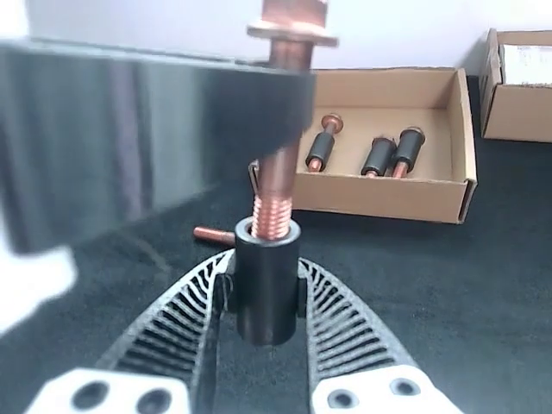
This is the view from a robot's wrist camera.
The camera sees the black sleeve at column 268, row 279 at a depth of 11.4 cm.
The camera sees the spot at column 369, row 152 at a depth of 34.6 cm.
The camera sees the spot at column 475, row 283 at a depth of 24.2 cm.
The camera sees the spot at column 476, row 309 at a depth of 22.9 cm.
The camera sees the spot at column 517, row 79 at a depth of 33.2 cm.
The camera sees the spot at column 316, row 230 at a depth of 29.8 cm.
